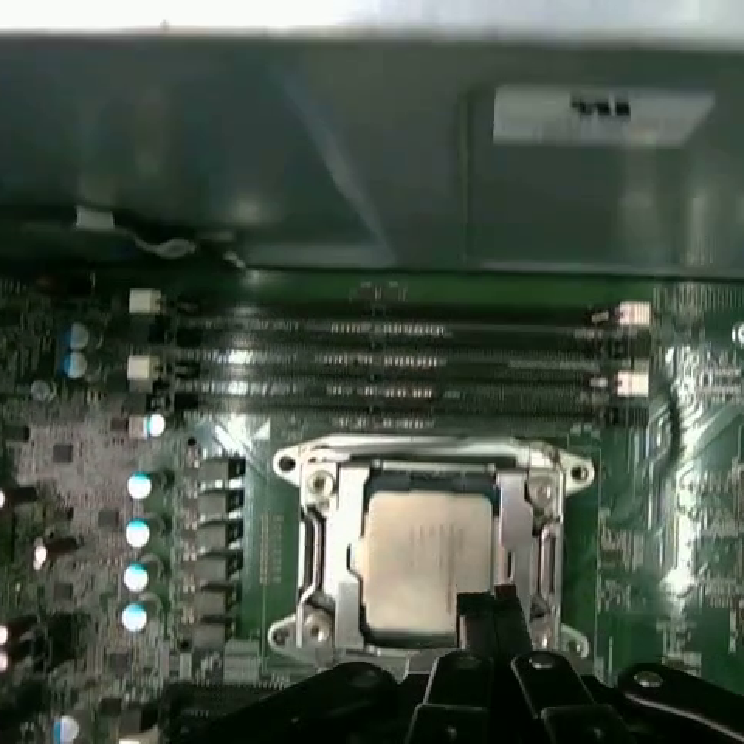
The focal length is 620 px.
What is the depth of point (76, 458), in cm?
20.0
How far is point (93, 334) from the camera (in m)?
0.197
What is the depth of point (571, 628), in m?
0.197
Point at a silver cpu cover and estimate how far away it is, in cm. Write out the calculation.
Pixel: (414, 520)
Opposite edges: (300, 549), (560, 555)
Apparent size = sqrt((560 - 300)^2 + (555 - 549)^2) = 260 px
True size ≈ 8.2 cm
Depth = focal length * true size / apparent size = 620 * 8.2 / 260 = 19.6 cm
